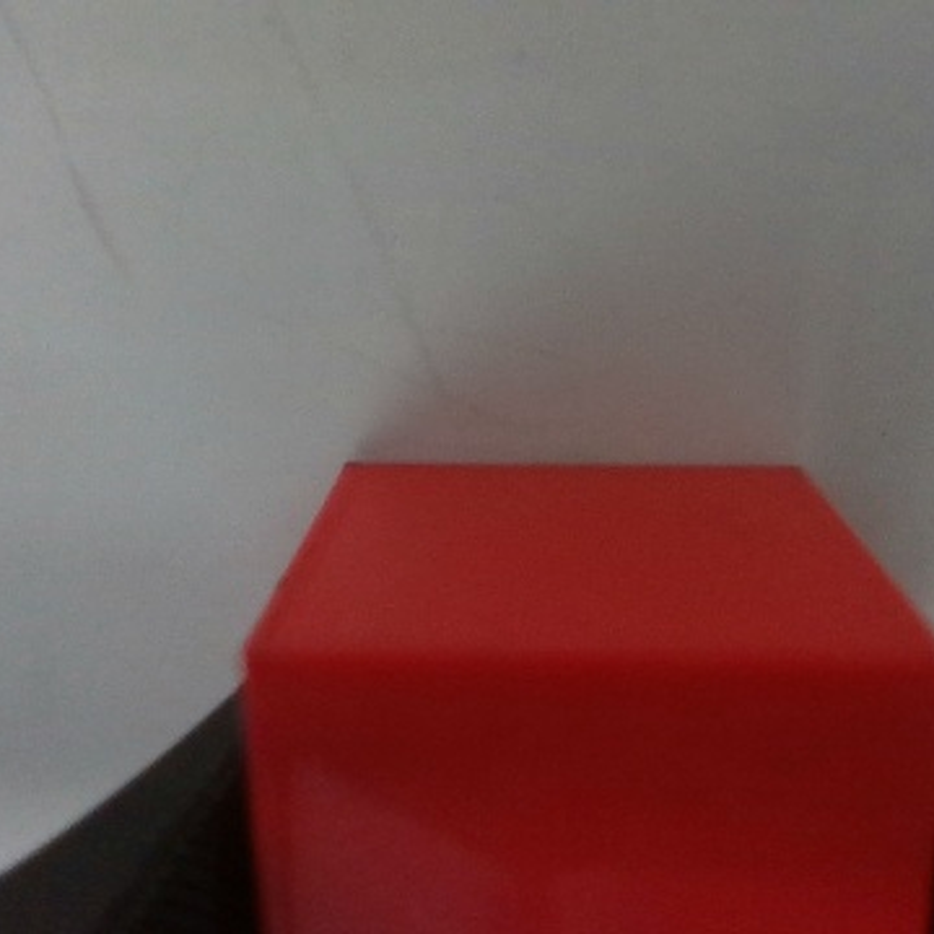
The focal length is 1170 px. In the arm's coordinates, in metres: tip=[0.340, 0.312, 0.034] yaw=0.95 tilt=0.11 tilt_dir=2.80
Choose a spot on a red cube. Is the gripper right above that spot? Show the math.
Red cube: at (595, 678)
Spot straight below the gripper: (581, 690)
Error right in the image ≈ 0.000 m
Error up in the image ≈ 0.023 m
Image right, in the arm's axes = (cos(yaw), sin(yaw)) = (cos(0.95), sin(0.95)) = (0.582, 0.813)
Image up, in the arm's axes = (-sin(yaw), cos(yaw)) = (-0.813, 0.582)
Move = error right × image right + error up × image up = 0.000 × (0.582, 0.813) + 0.023 × (-0.813, 0.582) = (-0.019, 0.013) m
Target = tip + move = (0.340, 0.312) + (-0.019, 0.013) = (0.321, 0.325) m
Distance to move = √((-0.019)² + 0.013²) = 0.023 m
Lined up (within 0.02 m)? 0.023 ≥ 0.02, so no
